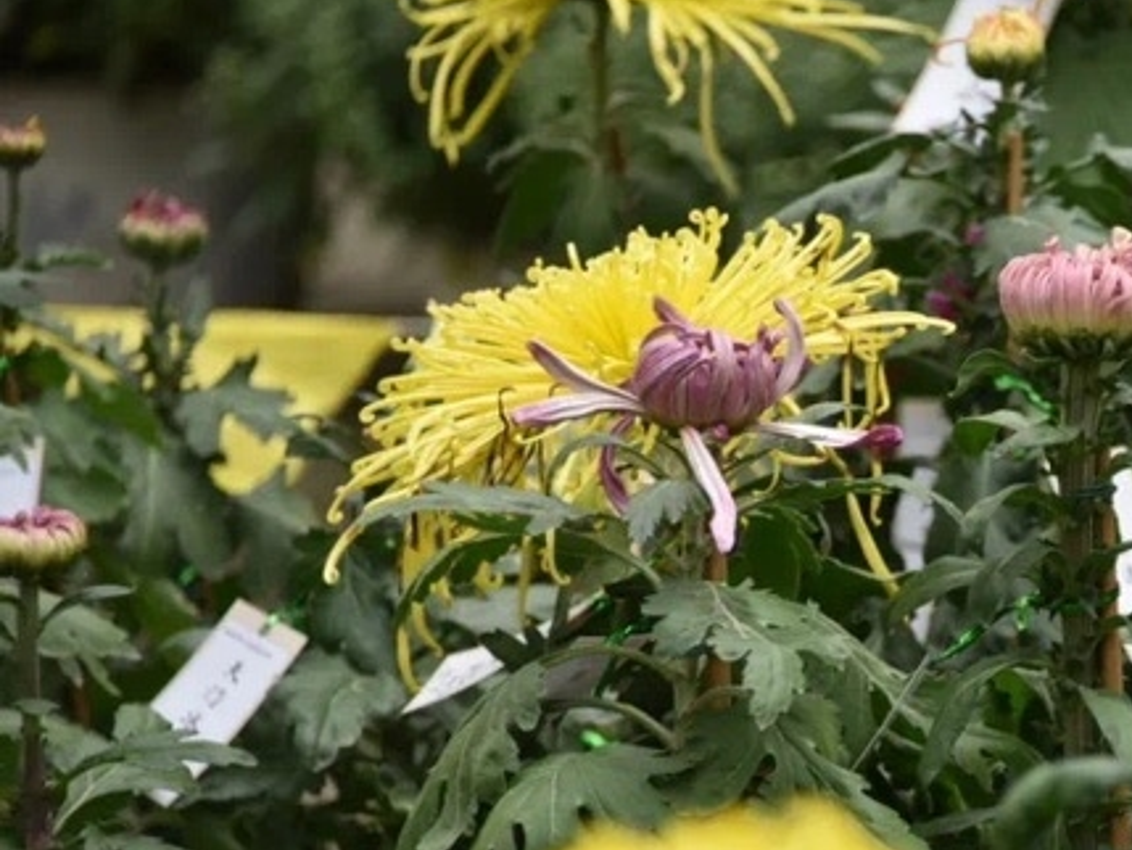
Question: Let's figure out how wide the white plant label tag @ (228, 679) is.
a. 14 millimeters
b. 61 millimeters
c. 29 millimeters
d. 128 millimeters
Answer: c. 29 millimeters

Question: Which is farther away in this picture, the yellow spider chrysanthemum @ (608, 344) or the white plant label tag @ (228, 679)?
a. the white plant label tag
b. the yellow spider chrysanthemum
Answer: a. the white plant label tag

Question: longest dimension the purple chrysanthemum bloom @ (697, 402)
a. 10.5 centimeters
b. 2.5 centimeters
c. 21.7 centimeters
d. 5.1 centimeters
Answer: a. 10.5 centimeters

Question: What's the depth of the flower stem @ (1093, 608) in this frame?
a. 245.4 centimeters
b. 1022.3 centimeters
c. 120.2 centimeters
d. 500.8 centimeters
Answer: c. 120.2 centimeters

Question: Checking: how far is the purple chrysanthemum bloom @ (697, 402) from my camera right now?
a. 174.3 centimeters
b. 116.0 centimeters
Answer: b. 116.0 centimeters

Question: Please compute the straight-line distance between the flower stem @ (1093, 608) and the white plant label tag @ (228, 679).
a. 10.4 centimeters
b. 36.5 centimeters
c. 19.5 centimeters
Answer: b. 36.5 centimeters

